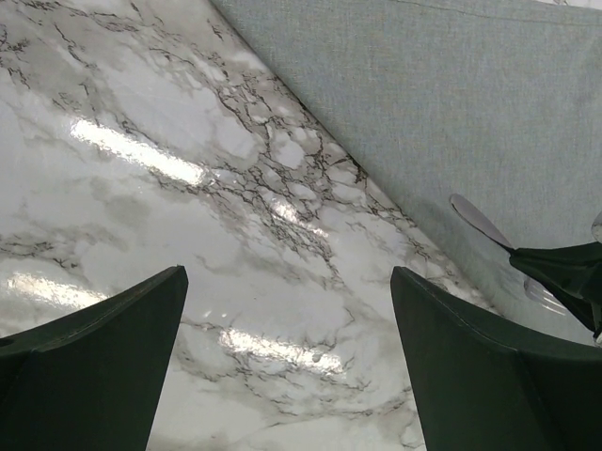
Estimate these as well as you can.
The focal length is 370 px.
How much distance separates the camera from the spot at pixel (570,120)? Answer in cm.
~39.5 centimeters.
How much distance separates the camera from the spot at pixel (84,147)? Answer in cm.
~24.4 centimeters.
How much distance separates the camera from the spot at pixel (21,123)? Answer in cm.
~23.1 centimeters.
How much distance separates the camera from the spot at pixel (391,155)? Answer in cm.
~31.8 centimeters.
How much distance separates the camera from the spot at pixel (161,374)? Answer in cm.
~12.7 centimeters.
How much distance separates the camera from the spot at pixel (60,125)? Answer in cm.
~23.8 centimeters.
